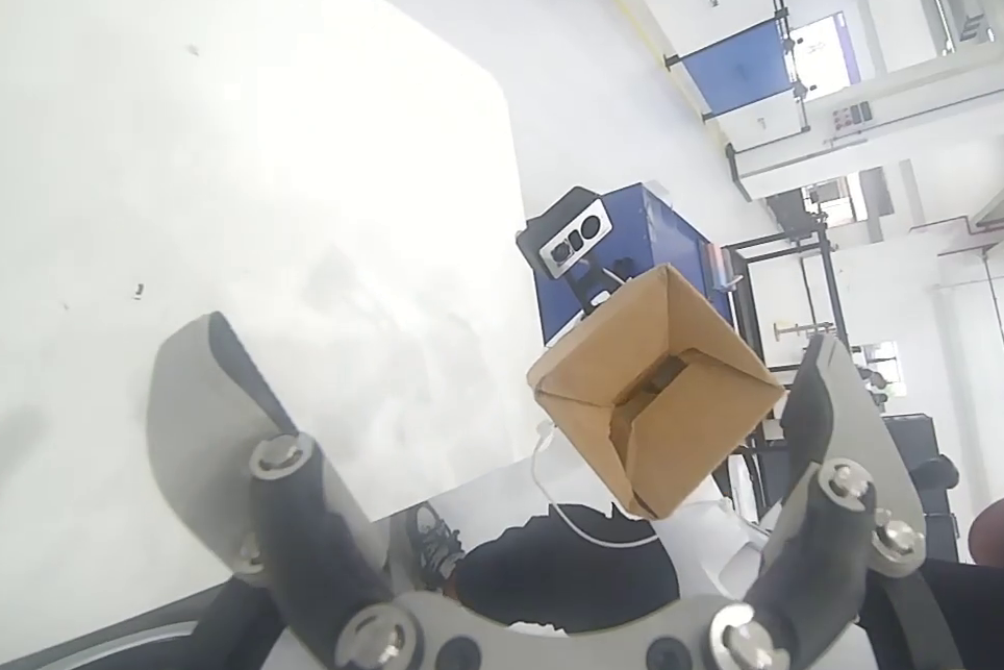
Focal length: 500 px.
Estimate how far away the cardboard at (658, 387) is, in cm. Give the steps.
True span ≈ 7.8 cm
Endpoints: (581, 455), (729, 326)
Apparent span = √((729 − 581)² + (455 − 326)²) = 196 px
Distance = focal length × true span / apparent span = 500 × 7.8 / 196 = 19.9 cm
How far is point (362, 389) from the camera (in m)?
0.478
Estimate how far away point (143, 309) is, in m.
0.332
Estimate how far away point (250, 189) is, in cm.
41.6
